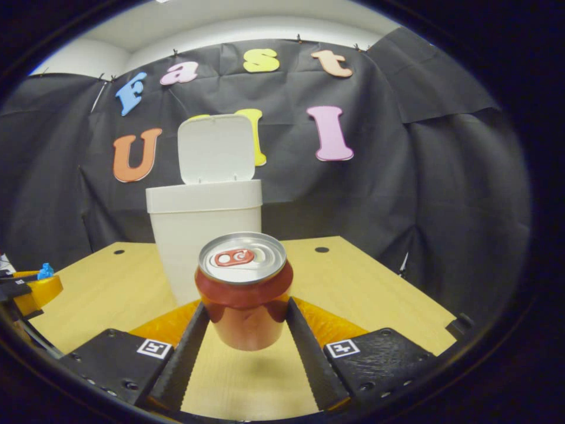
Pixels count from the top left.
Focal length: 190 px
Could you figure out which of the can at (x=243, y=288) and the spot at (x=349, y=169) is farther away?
The spot at (x=349, y=169)
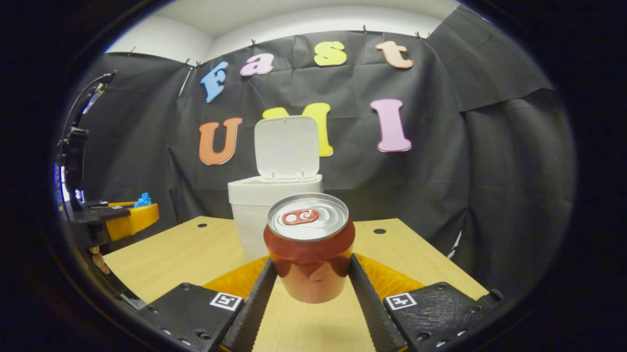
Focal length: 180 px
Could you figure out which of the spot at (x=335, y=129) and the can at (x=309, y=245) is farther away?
The spot at (x=335, y=129)
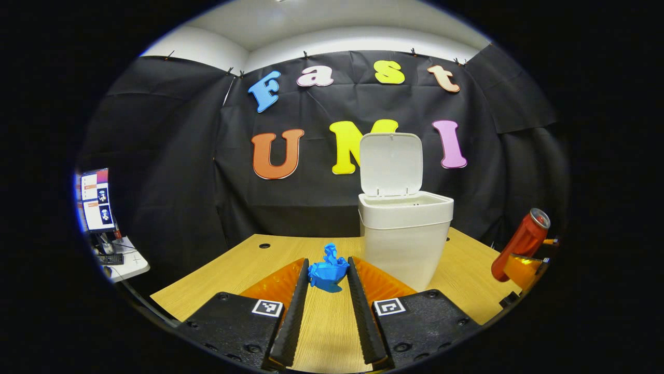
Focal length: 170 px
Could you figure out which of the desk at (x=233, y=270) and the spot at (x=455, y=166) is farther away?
The spot at (x=455, y=166)
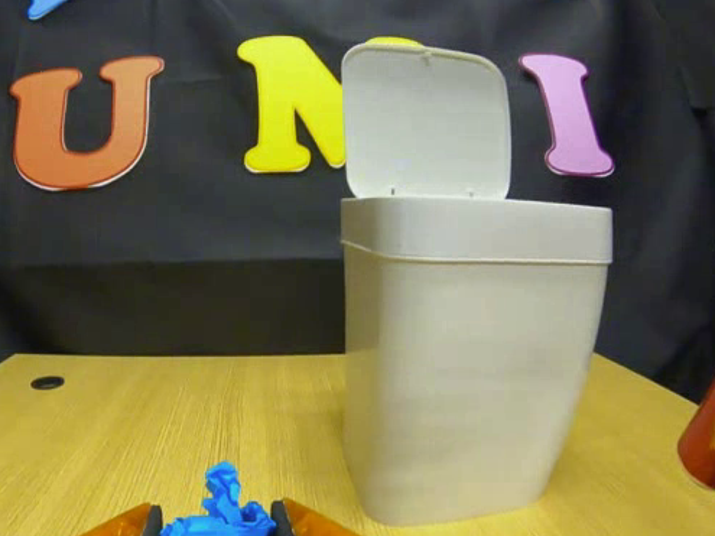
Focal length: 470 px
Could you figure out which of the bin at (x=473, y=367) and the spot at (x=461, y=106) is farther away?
The spot at (x=461, y=106)
